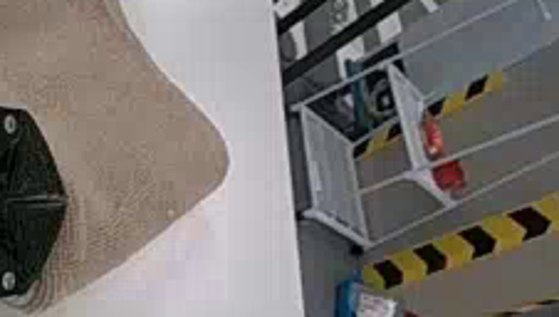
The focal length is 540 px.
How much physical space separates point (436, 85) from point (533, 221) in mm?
798

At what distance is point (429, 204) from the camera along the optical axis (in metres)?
2.167

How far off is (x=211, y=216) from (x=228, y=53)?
0.597 feet

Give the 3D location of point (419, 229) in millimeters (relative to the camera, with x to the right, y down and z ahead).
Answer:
(550, 283, 2157)

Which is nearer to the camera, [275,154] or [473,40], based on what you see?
[275,154]

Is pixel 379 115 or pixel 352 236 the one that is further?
pixel 379 115

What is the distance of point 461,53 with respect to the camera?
246.5 centimetres

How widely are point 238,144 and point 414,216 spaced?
186.2 cm

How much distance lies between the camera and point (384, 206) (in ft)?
7.552

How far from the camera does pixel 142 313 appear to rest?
289mm

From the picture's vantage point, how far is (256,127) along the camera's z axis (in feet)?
1.541

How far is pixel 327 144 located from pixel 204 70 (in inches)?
76.33

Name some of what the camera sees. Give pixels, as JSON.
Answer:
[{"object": "towel", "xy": [132, 137]}]

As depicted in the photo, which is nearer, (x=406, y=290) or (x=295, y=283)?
(x=295, y=283)

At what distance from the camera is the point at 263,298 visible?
0.373 m

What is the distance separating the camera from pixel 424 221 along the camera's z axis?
214.7 centimetres

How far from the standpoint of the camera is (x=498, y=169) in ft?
6.654

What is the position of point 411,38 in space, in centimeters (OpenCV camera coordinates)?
(65.0, -59.1, 276.5)
